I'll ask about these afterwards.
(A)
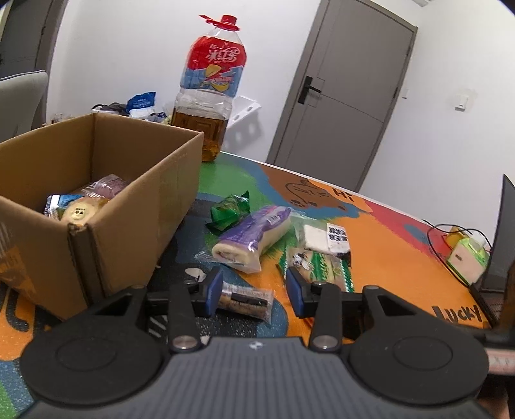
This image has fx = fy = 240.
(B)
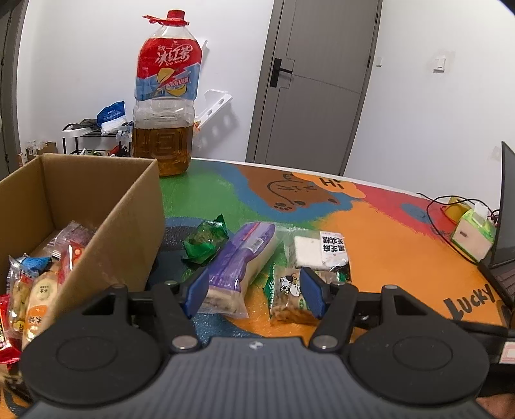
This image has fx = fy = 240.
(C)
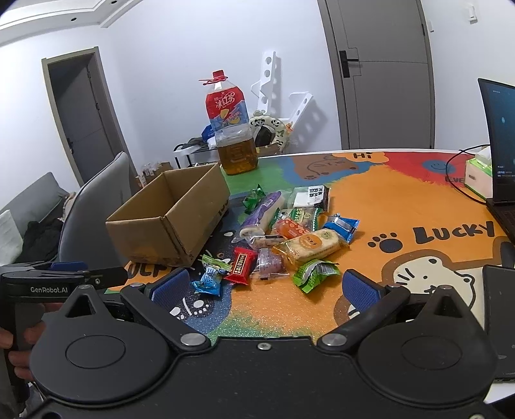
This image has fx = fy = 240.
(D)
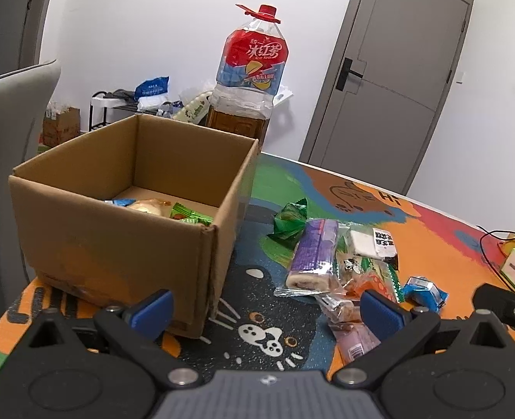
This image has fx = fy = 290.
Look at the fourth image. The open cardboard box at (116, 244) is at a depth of 14.6 cm.
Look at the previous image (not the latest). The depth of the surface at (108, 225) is 35.1 cm.
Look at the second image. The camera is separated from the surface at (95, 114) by 157.5 cm.
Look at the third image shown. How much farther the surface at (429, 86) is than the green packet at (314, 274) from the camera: 113.3 cm.
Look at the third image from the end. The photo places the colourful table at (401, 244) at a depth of 33.0 cm.
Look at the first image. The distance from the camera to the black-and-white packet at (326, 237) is 28.1 cm.
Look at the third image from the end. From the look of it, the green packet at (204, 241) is 21.9 cm from the camera.
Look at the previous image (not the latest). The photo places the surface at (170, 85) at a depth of 205.5 cm.
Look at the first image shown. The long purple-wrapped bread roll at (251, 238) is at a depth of 22.1 cm.
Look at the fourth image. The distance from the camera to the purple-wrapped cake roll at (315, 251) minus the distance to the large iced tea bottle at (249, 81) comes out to -17.0 cm.
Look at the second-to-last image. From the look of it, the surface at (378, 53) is 141.9 cm from the camera.
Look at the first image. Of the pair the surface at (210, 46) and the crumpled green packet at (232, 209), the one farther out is the surface at (210, 46).
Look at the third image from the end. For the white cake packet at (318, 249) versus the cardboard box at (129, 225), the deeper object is the white cake packet.
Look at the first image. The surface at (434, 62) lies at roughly 106.5 cm from the camera.
